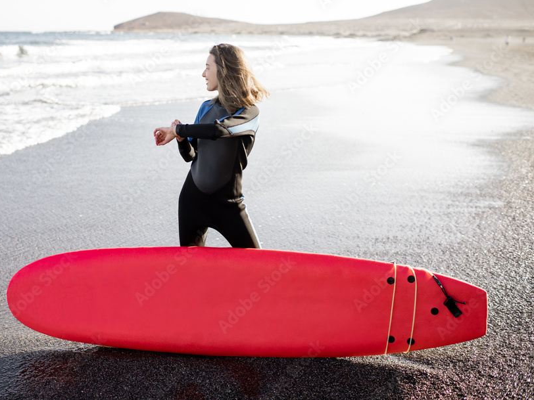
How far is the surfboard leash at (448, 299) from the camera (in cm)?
242.8
